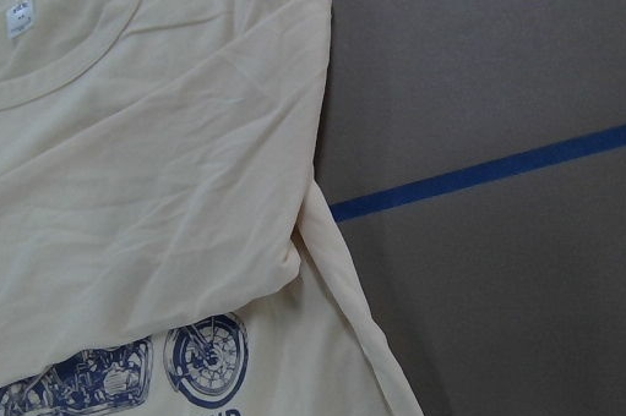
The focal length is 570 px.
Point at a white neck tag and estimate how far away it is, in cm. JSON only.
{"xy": [20, 16], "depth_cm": 36.4}
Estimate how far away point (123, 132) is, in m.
0.335
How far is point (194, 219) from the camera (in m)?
0.313
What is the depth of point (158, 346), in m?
0.314
